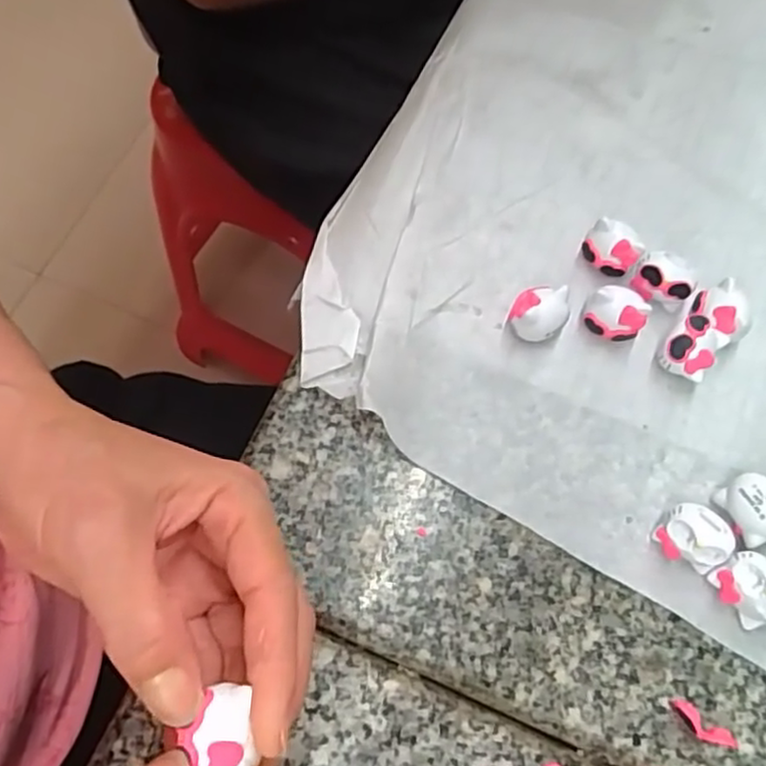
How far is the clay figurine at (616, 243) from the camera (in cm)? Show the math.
Edge pixels: (589, 230), (635, 264)
True size ≈ 2.6 cm
Size in pixels = √((635 − 589)² + (264 − 230)²) = 57 px
Focal length ≈ 690 px
Depth = focal length × true size ÷ size in pixels = 690 × 2.6 ÷ 57 = 31.5 cm
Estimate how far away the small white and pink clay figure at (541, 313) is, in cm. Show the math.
Edge pixels: (506, 315), (569, 314)
True size ≈ 2.7 cm
Size in pixels = √((569 − 506)² + (315 − 314)²) = 63 px
Depth = focal length × true size ÷ size in pixels = 690 × 2.7 ÷ 63 = 29.6 cm
